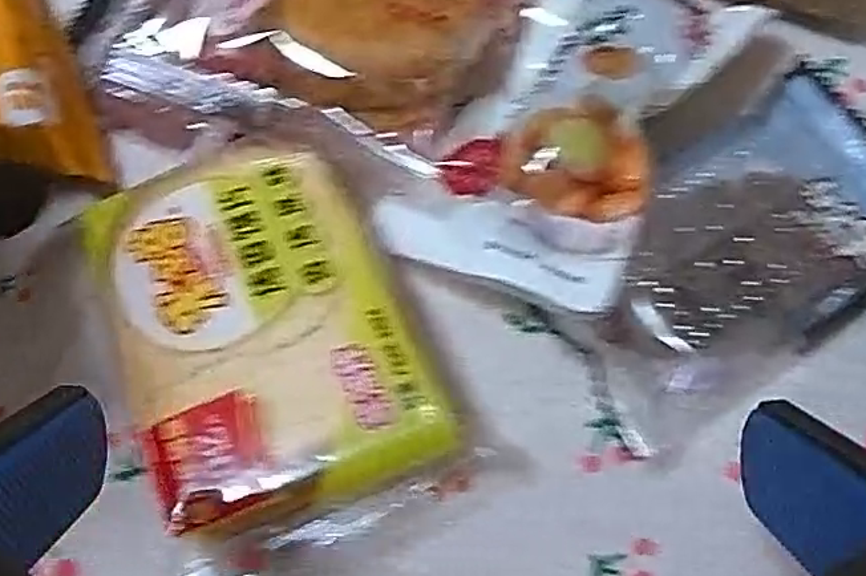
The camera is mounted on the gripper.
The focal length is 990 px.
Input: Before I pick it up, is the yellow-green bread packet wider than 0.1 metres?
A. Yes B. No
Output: B
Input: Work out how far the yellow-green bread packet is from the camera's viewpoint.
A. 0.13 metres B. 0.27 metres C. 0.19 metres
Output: C
